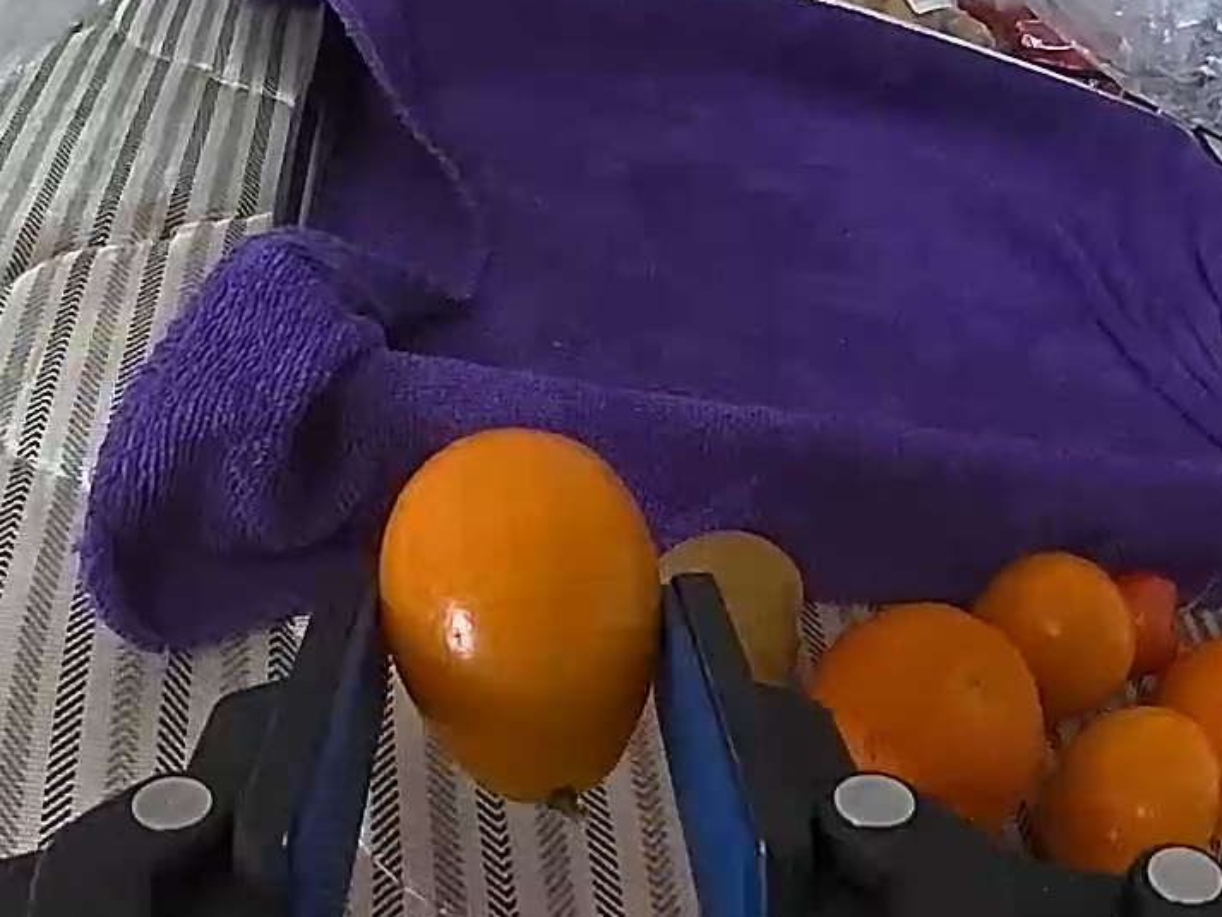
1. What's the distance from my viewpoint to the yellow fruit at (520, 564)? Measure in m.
0.105 m
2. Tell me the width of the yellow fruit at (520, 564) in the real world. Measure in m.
0.029 m
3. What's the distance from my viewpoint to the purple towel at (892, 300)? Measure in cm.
26.1 cm
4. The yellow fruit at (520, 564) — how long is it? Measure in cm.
4.0 cm
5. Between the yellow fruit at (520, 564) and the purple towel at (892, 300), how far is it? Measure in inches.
7.3 in
